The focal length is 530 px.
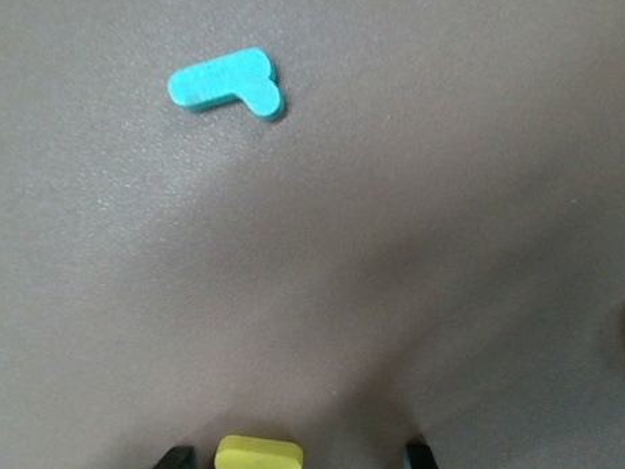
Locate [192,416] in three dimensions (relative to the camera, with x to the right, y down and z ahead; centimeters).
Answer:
(-3.3, 5.1, 14.5)

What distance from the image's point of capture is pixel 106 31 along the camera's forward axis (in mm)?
135

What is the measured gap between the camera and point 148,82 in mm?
136

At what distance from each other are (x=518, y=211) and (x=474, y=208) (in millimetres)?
12

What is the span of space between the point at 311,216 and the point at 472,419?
73mm

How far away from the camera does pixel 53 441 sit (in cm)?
14.6

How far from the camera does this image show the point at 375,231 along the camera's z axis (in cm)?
13.9

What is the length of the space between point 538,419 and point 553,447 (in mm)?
10

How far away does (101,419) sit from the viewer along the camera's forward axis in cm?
14.5

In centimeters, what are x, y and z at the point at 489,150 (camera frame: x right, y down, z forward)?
(4.6, -2.2, 13.7)

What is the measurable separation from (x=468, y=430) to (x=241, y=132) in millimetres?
103

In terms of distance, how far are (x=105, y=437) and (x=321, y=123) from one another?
0.343 ft

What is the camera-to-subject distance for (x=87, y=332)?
0.142 metres

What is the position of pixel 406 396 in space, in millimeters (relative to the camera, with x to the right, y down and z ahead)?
(26, 45, 143)

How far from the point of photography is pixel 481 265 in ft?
0.458

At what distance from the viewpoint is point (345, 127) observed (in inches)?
5.37

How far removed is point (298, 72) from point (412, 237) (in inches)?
2.01

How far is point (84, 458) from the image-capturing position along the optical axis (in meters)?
0.146
